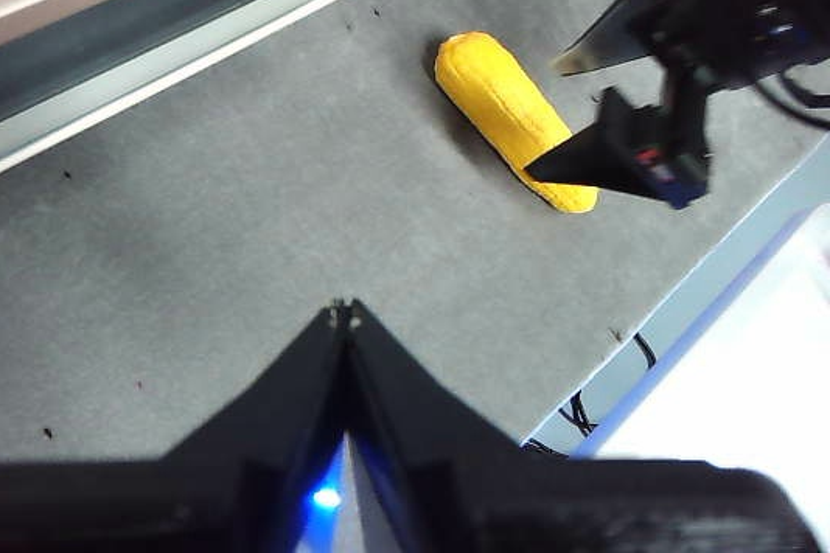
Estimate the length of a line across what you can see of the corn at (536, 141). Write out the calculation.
Real size ≈ 13.9 cm
Endpoints: (447, 37), (593, 208)
Size in pixels = √((593 - 447)² + (208 - 37)²) = 225 px
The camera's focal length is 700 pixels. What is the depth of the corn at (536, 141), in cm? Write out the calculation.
Distance from the camera = focal length × real size / size in pixels = 700 × 13.9 / 225 = 43.2 cm
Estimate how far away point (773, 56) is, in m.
0.300
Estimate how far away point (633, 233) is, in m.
0.462
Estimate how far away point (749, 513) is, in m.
0.051
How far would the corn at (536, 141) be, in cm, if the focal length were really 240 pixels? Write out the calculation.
Distance from the camera = focal length × real size / size in pixels = 240 × 13.9 / 225 = 14.8 cm
